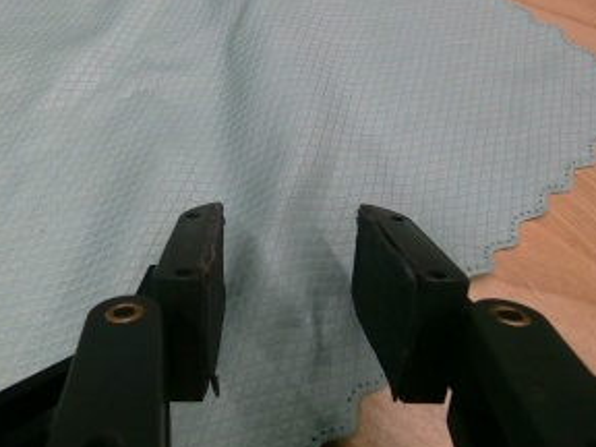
Nearer to camera: the spot at pixel (98, 52), or the spot at pixel (510, 234)? the spot at pixel (510, 234)
Report the depth value at the spot at pixel (487, 127). Report lengths in millimetres. roughly 145 mm
What depth does the camera see the spot at pixel (462, 191) at, in millimetres? roughly 132 mm
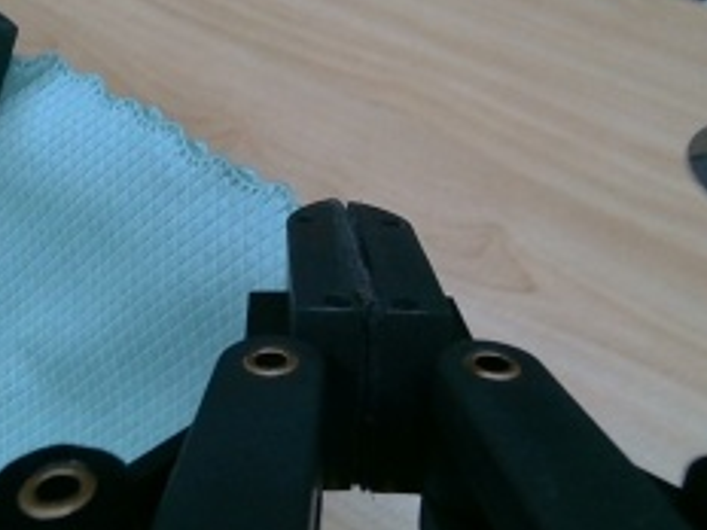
Nearer to camera: the spot at pixel (342, 415), or the spot at pixel (687, 415)? the spot at pixel (342, 415)
Report the depth value at the spot at pixel (614, 4). Report lengths in millimetres. roughly 298 mm
What depth does the camera see the spot at pixel (339, 501) at, in millimetres? roughly 178 mm
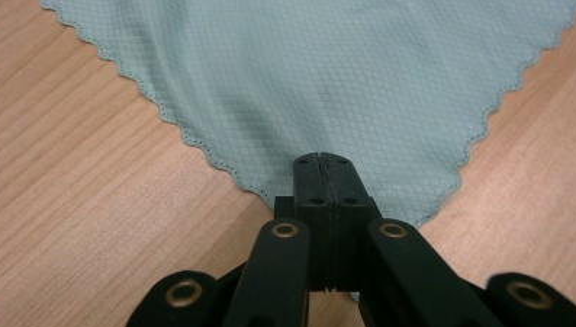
Report the depth value at the spot at pixel (154, 15). Report lengths in millimetres. roughly 139 mm
What depth does the camera see the spot at pixel (34, 51) at, in millimetres? roughly 134 mm
